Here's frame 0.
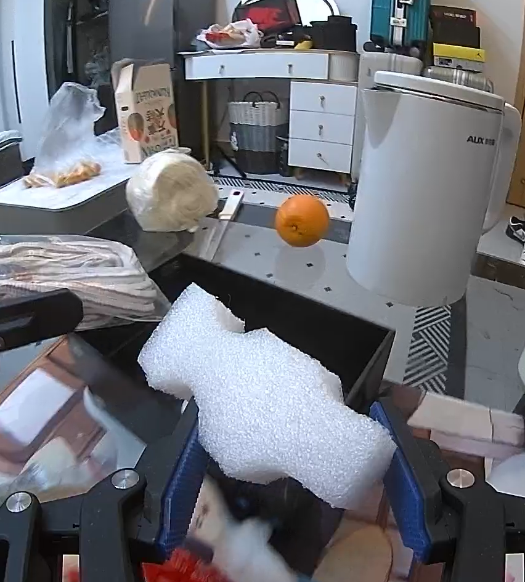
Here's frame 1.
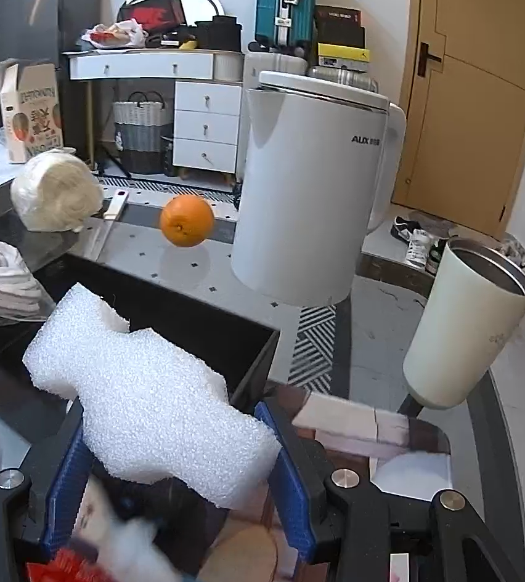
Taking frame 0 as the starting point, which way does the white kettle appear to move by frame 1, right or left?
left
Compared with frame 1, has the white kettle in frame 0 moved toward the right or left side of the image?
right
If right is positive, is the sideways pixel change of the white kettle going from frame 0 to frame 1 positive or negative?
negative
